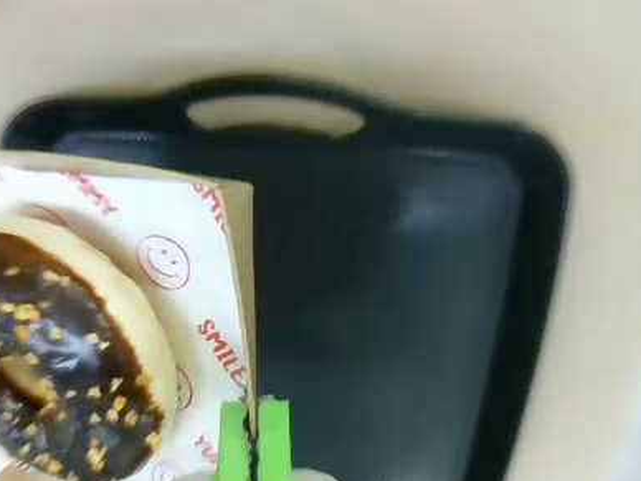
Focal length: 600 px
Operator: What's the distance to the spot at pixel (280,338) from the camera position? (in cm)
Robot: 31.9 cm
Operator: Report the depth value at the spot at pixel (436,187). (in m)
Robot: 0.296 m
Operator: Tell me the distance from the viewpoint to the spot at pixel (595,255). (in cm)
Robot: 30.3 cm
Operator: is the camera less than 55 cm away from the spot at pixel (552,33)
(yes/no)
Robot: Yes
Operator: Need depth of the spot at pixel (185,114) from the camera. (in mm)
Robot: 279 mm
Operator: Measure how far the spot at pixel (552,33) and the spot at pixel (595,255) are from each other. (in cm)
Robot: 11.8 cm
